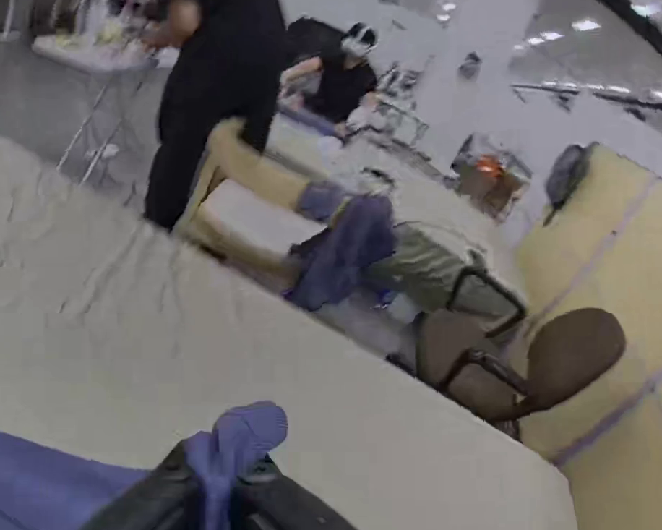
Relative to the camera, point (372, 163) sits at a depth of 236 cm.
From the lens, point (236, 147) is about 100 cm away.
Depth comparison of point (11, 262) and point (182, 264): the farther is point (182, 264).
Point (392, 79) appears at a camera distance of 581 cm.
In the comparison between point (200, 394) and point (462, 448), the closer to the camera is point (200, 394).
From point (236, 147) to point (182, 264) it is 34 cm.
